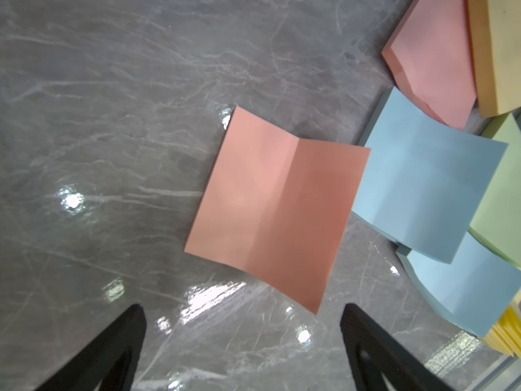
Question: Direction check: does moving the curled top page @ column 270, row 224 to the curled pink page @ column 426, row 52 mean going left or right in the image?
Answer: right

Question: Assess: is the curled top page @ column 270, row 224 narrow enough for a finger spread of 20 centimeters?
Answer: yes

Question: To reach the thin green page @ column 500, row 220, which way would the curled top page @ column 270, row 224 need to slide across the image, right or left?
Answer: right

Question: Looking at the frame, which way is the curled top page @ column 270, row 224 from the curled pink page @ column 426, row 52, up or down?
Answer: down

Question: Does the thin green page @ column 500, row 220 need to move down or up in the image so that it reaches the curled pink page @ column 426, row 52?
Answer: up

